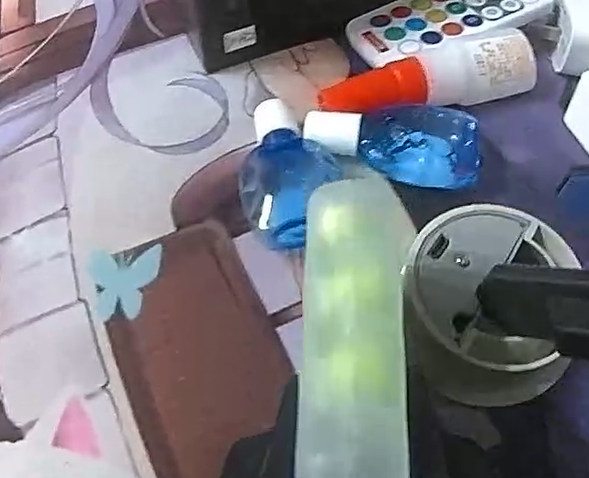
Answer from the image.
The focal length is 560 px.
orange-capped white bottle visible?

yes

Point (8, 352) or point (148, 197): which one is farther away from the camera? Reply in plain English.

Point (148, 197) is the more distant one.

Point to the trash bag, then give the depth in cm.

I can't spot any trash bag.

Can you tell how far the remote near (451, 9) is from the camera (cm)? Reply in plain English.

Approximately 20.6 centimeters.

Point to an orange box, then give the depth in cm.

This image doesn't seem to have an orange box in it.

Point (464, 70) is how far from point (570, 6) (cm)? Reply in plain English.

6.6 centimeters

